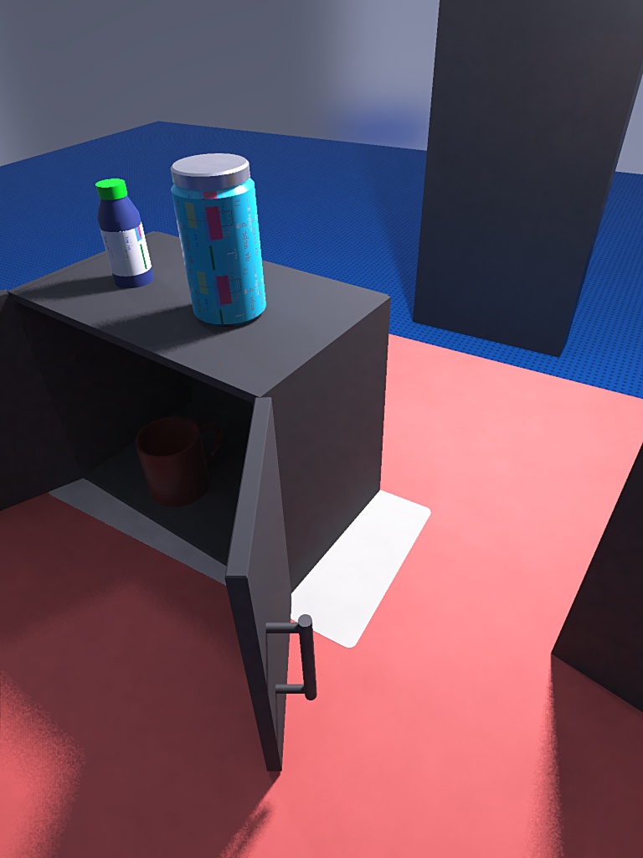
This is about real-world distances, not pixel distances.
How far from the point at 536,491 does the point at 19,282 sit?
9.789 ft

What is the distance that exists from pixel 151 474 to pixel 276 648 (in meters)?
0.342

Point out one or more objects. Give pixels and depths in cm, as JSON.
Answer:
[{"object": "jar", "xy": [219, 237], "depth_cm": 52.1}]

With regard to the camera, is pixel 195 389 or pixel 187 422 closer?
pixel 187 422

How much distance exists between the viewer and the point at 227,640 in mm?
643

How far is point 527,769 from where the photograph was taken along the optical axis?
53.3 cm

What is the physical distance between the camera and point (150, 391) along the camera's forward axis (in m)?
0.895

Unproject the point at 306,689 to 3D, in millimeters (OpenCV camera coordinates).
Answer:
(-12, 221, 483)

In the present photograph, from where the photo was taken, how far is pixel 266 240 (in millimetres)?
3336

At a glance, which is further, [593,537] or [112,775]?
[593,537]

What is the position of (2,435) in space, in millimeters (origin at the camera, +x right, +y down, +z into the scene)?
(-420, 8, 748)

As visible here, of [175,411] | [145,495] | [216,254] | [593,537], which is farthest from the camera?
[175,411]

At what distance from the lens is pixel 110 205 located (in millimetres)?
610

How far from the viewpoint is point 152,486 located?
77.6 cm

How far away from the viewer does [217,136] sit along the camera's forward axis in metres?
5.438

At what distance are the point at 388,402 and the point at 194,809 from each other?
0.652m

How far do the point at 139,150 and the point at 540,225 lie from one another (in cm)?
427.7

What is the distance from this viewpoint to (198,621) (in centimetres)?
66.3
